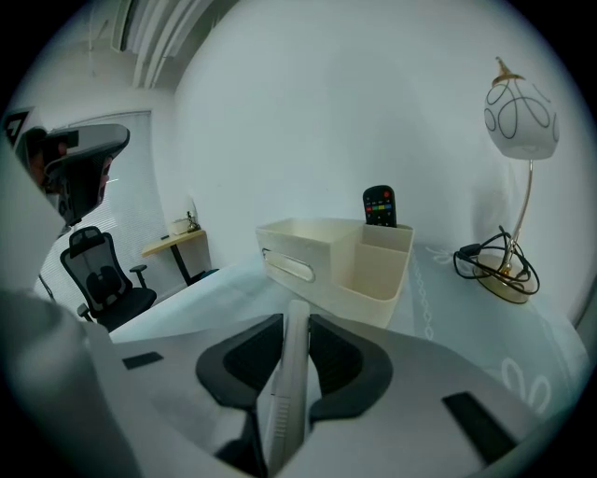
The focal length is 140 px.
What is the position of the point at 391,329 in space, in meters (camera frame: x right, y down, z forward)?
(0.114, 0.105, 0.139)

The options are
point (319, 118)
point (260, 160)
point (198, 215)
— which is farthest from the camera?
point (198, 215)

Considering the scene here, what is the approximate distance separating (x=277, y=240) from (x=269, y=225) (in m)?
0.087

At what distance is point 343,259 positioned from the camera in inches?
6.65

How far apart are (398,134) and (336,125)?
18.3 centimetres

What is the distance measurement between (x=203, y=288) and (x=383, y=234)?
350 mm

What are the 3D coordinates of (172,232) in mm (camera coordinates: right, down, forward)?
(-1364, -116, 1224)

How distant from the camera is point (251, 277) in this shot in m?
0.289

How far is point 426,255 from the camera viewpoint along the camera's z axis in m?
0.277

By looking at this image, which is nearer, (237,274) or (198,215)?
(237,274)

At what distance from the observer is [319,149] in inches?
16.07

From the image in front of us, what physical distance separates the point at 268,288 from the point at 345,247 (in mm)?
160

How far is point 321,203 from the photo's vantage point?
47.6 centimetres

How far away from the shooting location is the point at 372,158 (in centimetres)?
33.4

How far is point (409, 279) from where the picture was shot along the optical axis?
21.6cm

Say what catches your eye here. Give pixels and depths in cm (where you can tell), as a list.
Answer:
- small wooden desk (173, 240): 99.9 cm
- slim white remote (290, 372)

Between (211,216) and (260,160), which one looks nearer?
(260,160)

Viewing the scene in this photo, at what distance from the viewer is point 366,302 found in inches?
5.13
